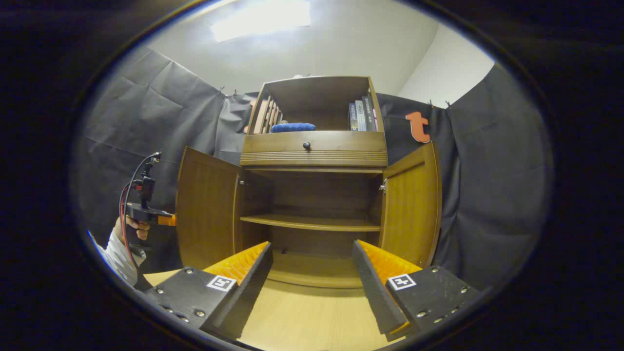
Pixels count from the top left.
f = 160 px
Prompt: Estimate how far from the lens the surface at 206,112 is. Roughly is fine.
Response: about 77 centimeters

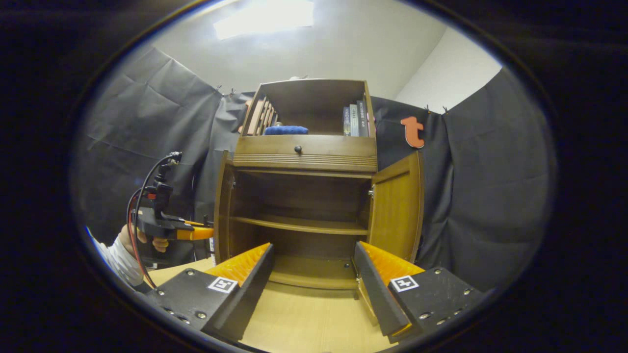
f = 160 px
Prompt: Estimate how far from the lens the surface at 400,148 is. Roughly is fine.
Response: about 93 centimeters

